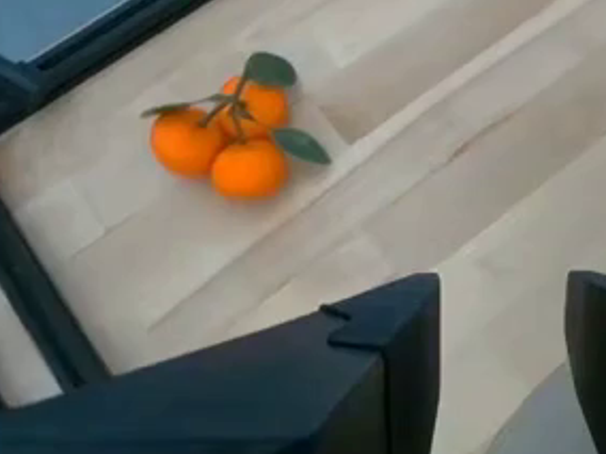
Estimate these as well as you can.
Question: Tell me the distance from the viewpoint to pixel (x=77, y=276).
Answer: 43.7 cm

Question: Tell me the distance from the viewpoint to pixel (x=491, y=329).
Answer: 38.8 cm

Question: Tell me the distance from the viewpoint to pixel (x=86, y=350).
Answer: 41.1 cm

